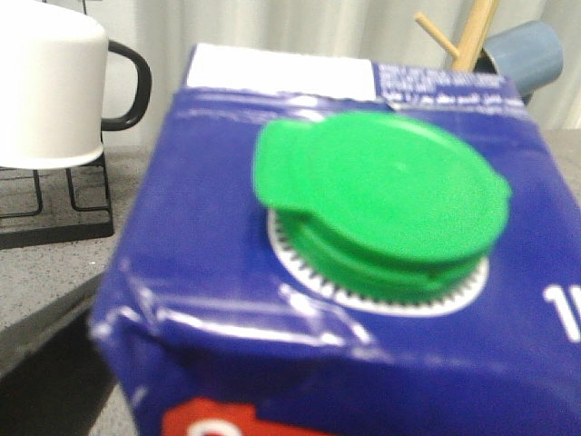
In terms of depth, which comes first from the camera: the spot at (242, 195) or the spot at (145, 94)?
=> The spot at (242, 195)
please estimate depth for the spot at (129, 140)
No need to be exact. Write numbers in words.
=> Forty-seven centimetres
Checking: how far is the spot at (23, 302) from my camera right now? No need to be exact. Write numbers in words.
=> Twenty-eight centimetres
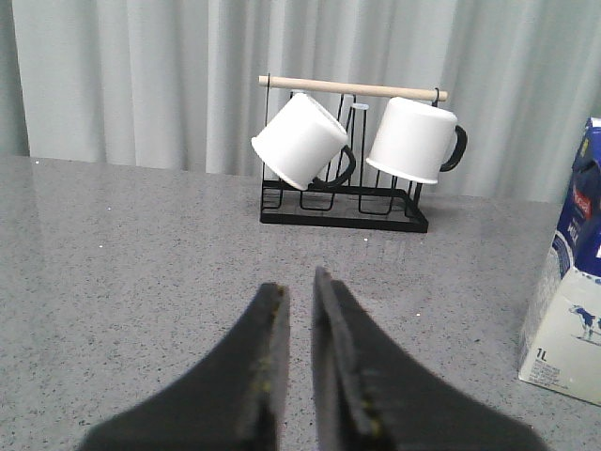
In terms of depth, which comes first from the camera: the spot at (161, 173) or the spot at (273, 310)?
=> The spot at (273, 310)
please estimate depth for the spot at (336, 308)
No need to be exact. Write numbers in words.
=> Ten centimetres
Checking: how far is the spot at (216, 49) from my camera right now? No need to be exact. Write numbers in words.
=> Sixty-nine centimetres
